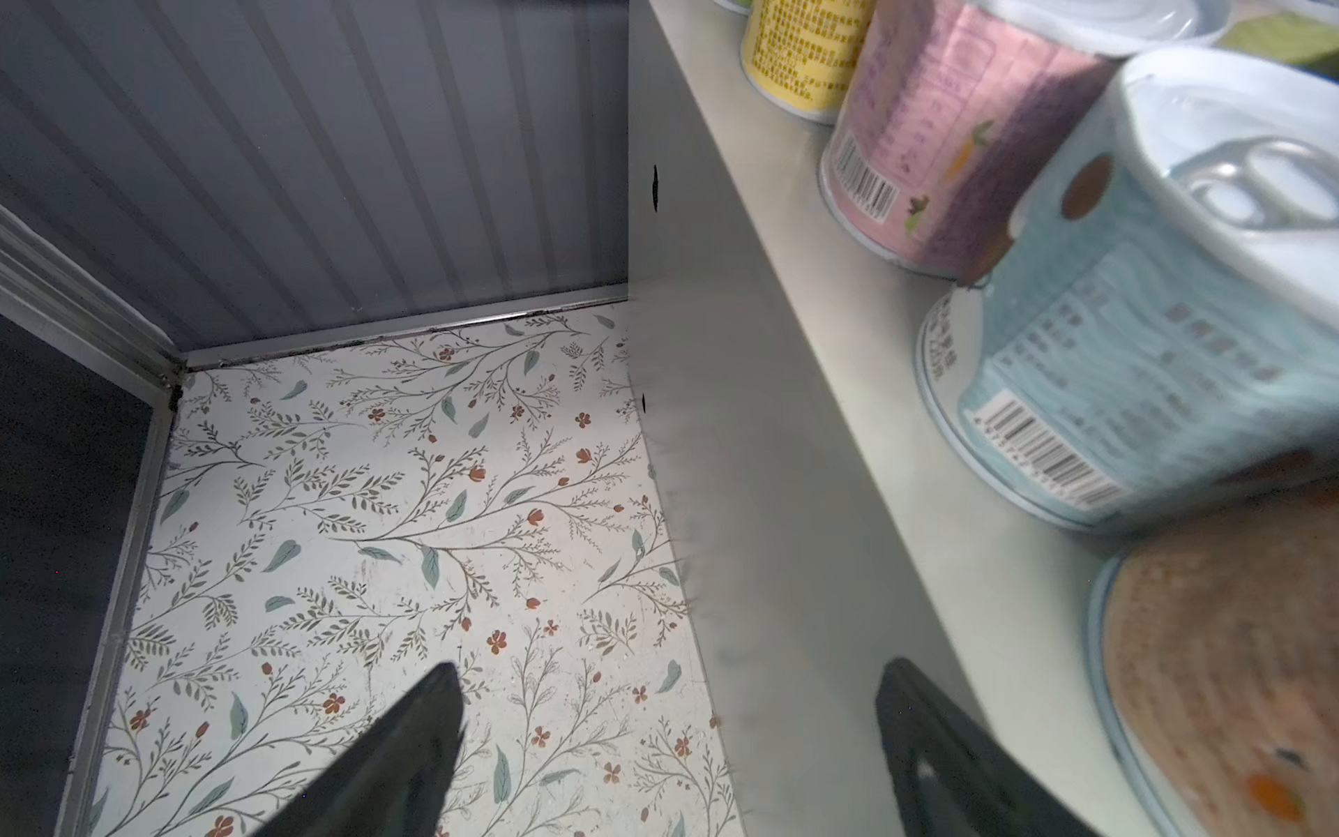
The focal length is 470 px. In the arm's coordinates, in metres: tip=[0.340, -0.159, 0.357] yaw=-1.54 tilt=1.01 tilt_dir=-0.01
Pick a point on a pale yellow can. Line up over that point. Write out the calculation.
Pale yellow can: pixel (806, 36)
Going straight down, the gripper lands at: (639, 715)
Error right in the picture ≈ 0.048 m
Error up in the picture ≈ 0.183 m
Picture right, in the arm's axes = (cos(yaw), sin(yaw)) = (cos(-1.54), sin(-1.54)) = (0.031, -1.000)
Picture up, in the arm's axes = (-sin(yaw), cos(yaw)) = (1.000, 0.031)
Move = error right · picture right + error up · picture up = 0.048 · (0.031, -1.000) + 0.183 · (1.000, 0.031) = (0.184, -0.042) m
Target = tip + move = (0.340, -0.159) + (0.184, -0.042) = (0.524, -0.201) m
Distance to move = √(0.184² + (-0.042)²) = 0.189 m
Lined up before the move (within 0.02 m)? 0.189 ≥ 0.02, so no
